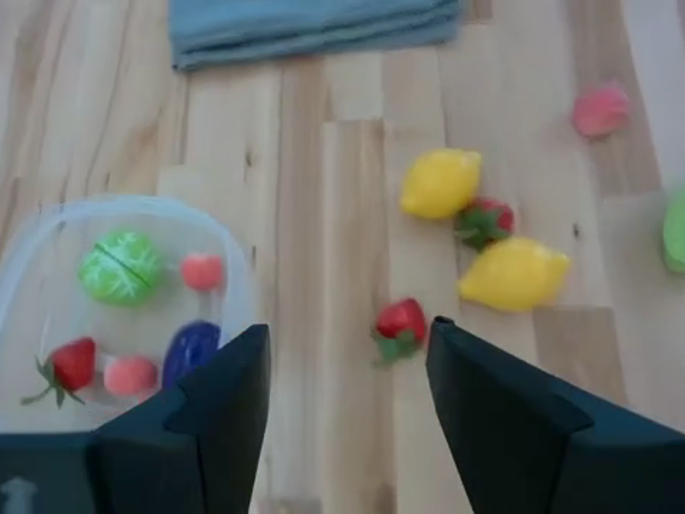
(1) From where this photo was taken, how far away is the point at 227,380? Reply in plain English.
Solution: Roughly 7 centimetres from the viewpoint.
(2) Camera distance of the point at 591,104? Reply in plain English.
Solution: Around 32 centimetres.
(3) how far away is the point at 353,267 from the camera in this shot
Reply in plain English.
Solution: Somewhere near 32 centimetres.
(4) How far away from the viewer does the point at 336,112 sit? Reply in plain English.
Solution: Looks like 36 centimetres.
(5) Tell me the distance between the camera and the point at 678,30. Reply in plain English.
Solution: 35 centimetres from the camera.
